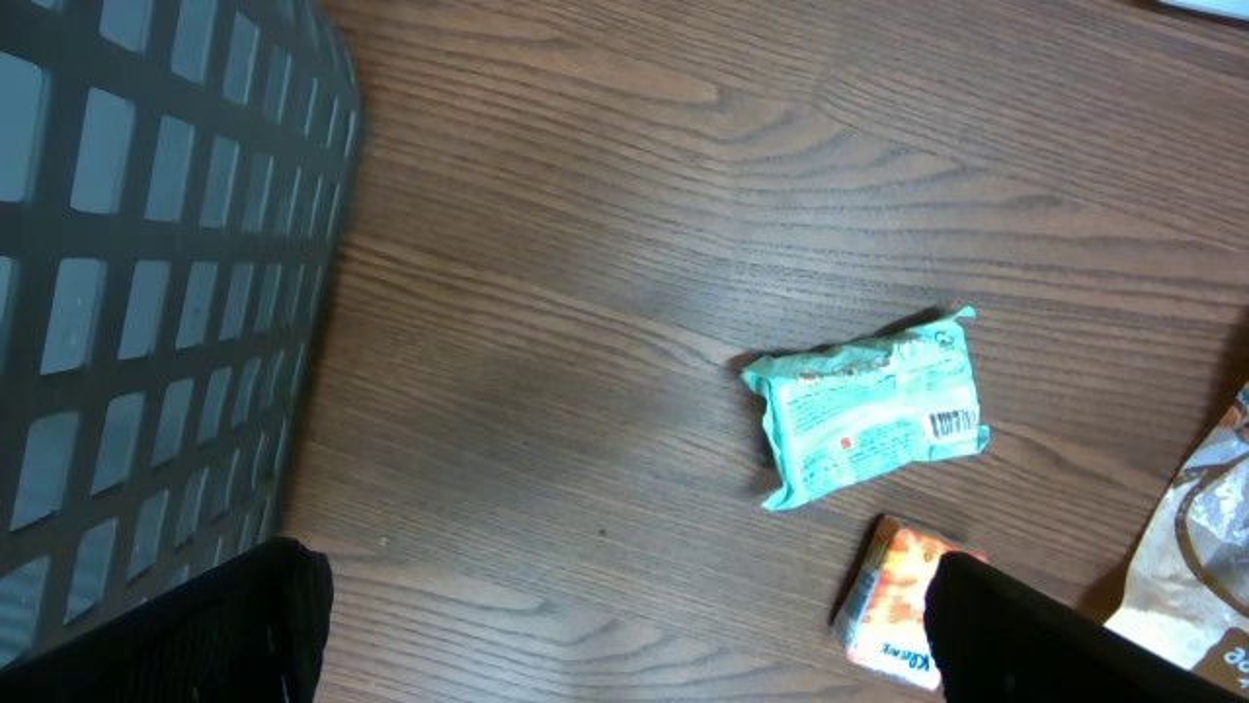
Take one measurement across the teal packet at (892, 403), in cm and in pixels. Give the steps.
True span ≈ 10.9 cm
Opposite edges: (768, 434), (975, 384)
Apparent span = √((975 - 768)² + (434 - 384)²) = 213 px
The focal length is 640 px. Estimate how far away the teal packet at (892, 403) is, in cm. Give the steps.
Depth = focal length · true span / apparent span = 640 · 10.9 / 213 = 32.8 cm
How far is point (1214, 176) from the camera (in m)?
0.33
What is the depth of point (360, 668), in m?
0.35
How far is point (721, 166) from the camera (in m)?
0.32
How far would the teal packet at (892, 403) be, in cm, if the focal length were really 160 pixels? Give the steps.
Depth = focal length · true span / apparent span = 160 · 10.9 / 213 = 8.2 cm
